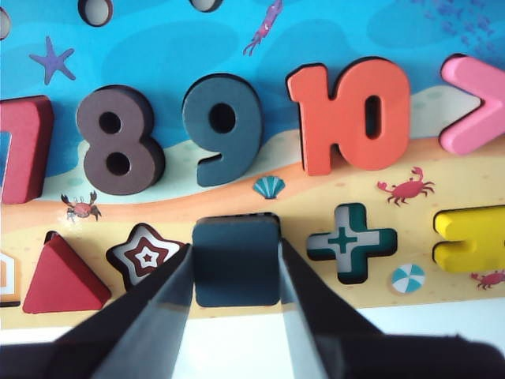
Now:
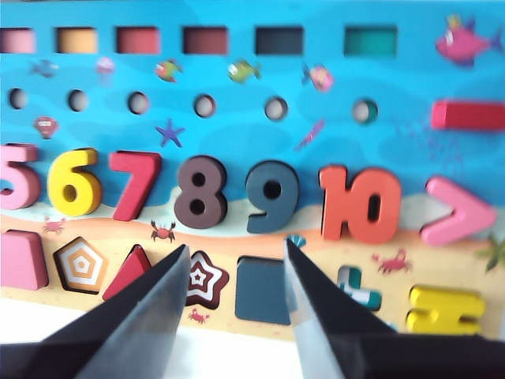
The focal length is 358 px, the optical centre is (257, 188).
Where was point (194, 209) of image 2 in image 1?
[115, 168]
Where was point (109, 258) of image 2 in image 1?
[20, 257]
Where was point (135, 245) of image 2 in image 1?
[48, 232]
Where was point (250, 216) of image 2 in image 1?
[199, 163]
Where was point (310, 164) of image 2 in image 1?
[272, 70]
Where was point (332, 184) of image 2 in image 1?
[308, 94]
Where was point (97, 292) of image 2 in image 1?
[19, 303]
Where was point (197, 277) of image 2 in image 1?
[147, 258]
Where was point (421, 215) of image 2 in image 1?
[440, 116]
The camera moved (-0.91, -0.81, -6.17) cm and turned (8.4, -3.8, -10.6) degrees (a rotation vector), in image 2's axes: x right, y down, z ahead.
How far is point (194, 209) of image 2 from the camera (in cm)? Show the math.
Match in image 1: (115, 168)
Lens distortion: small
With the camera's turn undone = (115, 168) rotated by (-8.4, 3.8, 10.6) degrees = (143, 197)
Disparity in x = 143 - 194 = -51 px
Pixels from centre = 143 - 257 = -114 px
Depth = (focal length × move right - pixels from centre × move ahead) / disparity = (358 × (-0.91) - (-114) × (-6.17)) / (-51) = (-325.78 - 703.38) / (-51) = -1029.16 / (-51) = 20.2 cm
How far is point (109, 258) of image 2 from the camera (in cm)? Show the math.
Match in image 1: (20, 257)
Lens distortion: small
With the camera's turn undone = (20, 257) rotated by (-8.4, 3.8, 10.6) degrees = (33, 266)
Disparity in x = 33 - 109 = -76 px
Pixels from centre = 33 - 257 = -224 px
Depth = (focal length × move right - pixels from centre × move ahead) / disparity = (358 × (-0.91) - (-224) × (-6.17)) / (-76) = (-325.78 - 1382.08) / (-76) = -1707.86 / (-76) = 22.5 cm
